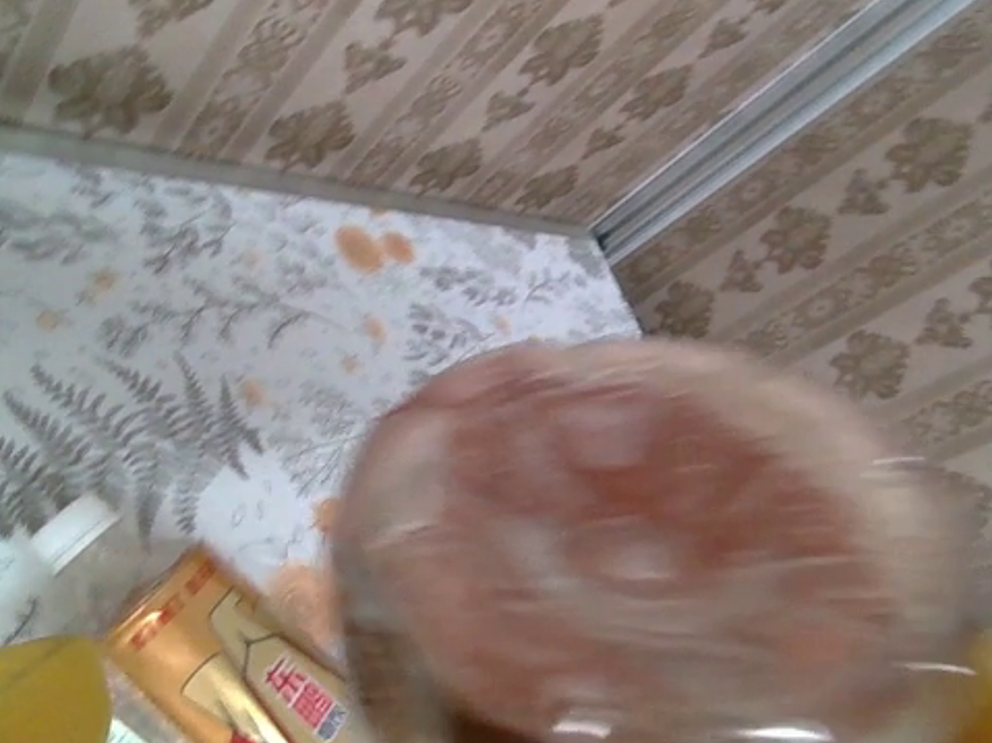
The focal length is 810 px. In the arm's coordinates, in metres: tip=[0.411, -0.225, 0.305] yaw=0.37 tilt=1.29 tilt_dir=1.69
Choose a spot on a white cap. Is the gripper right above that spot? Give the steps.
White cap: at (85, 518)
Spot straight below the gripper: (500, 670)
Gap right in the picture ≈ -0.005 m
Gap up in the picture ≈ 0.133 m
Picture right, in the arm's axes = (cos(yaw), sin(yaw)) = (cos(0.37), sin(0.37)) = (0.932, 0.362)
Picture up, in the arm's axes = (-sin(yaw), cos(yaw)) = (-0.362, 0.932)
Move = gap right · picture right + gap up · picture up = -0.005 · (0.932, 0.362) + 0.133 · (-0.362, 0.932) = (-0.053, 0.122) m
Target = tip + move = (0.411, -0.225) + (-0.053, 0.122) = (0.358, -0.103) m
Distance to move = √((-0.053)² + 0.122²) = 0.133 m
Lined up (within 0.02 m)? 0.133 ≥ 0.02, so no
